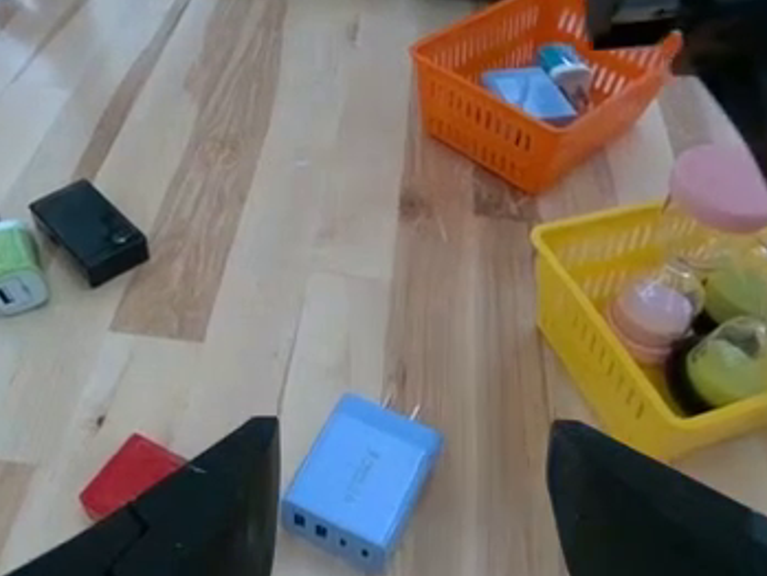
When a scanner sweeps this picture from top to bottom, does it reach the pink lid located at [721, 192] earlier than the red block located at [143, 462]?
yes
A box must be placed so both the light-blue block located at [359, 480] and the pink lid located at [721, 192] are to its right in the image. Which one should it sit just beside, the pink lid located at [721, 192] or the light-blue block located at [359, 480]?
the light-blue block
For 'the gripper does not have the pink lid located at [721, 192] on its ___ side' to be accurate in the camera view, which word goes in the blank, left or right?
left
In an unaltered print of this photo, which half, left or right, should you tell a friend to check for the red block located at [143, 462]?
left
